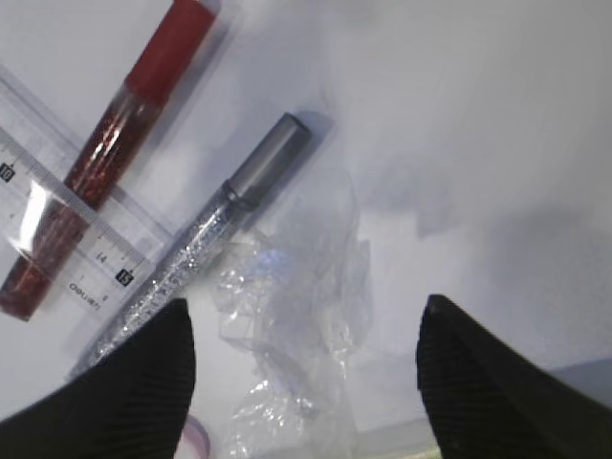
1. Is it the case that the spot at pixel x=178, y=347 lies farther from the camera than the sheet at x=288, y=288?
Nope
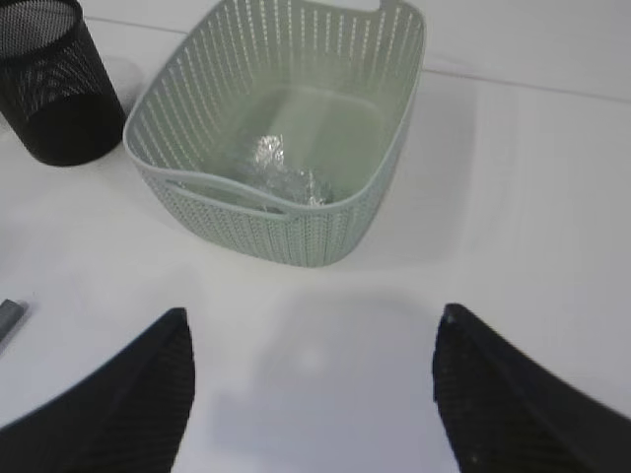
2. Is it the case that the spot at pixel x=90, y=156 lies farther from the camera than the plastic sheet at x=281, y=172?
Yep
